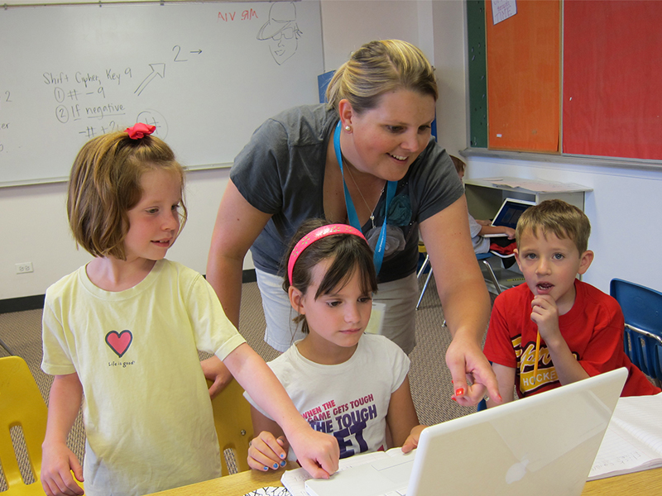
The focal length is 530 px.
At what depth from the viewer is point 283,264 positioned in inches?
52.0

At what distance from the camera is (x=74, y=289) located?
40.1 inches

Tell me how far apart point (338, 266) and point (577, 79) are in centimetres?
272

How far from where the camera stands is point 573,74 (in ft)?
10.4

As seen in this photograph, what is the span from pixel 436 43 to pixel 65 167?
308 cm

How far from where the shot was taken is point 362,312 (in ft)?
3.55

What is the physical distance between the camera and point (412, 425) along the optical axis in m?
1.12

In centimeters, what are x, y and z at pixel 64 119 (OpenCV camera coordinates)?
(-199, -96, 394)

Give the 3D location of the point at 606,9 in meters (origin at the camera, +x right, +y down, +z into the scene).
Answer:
(1.47, -1.27, 2.83)

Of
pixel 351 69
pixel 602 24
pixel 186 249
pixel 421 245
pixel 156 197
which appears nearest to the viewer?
pixel 156 197

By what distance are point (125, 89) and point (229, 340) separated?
142 inches

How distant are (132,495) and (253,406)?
0.28 meters

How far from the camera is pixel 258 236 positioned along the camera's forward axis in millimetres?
1437

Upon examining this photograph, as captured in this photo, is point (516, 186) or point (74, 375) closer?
point (74, 375)

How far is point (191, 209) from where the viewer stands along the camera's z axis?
435 centimetres

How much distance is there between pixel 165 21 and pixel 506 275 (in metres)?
3.22

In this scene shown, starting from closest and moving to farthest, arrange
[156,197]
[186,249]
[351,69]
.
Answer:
[156,197] < [351,69] < [186,249]

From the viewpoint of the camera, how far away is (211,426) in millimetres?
1080

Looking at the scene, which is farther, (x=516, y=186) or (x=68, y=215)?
(x=516, y=186)

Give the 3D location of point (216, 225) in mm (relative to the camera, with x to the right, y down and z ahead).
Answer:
(-288, -57, 1327)

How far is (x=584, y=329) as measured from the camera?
4.24 feet

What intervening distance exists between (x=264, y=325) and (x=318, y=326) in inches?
101

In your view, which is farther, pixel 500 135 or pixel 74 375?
pixel 500 135
